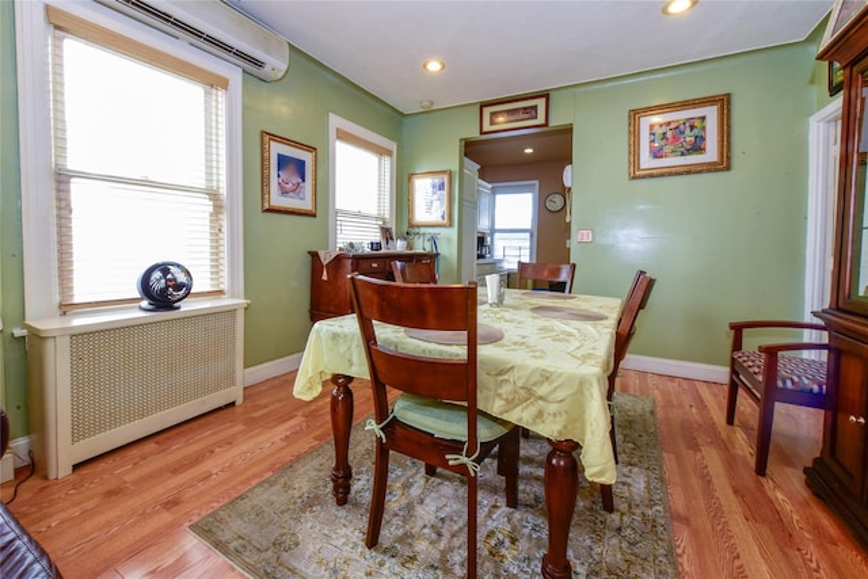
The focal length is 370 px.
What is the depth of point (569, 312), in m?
1.637
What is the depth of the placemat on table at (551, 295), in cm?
221.3
